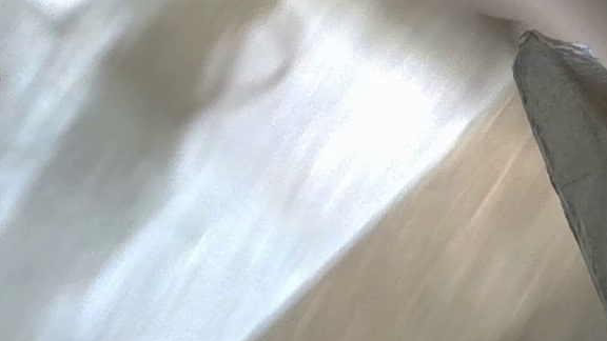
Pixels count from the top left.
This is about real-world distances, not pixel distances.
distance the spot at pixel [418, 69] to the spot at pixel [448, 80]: 2 centimeters
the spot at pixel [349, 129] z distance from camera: 40 centimeters
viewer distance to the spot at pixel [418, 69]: 39 centimeters
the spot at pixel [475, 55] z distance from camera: 39 centimeters
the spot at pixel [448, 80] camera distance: 40 centimeters
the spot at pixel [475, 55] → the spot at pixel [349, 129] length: 8 centimeters
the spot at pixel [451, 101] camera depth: 40 centimeters
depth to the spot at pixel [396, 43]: 38 centimeters
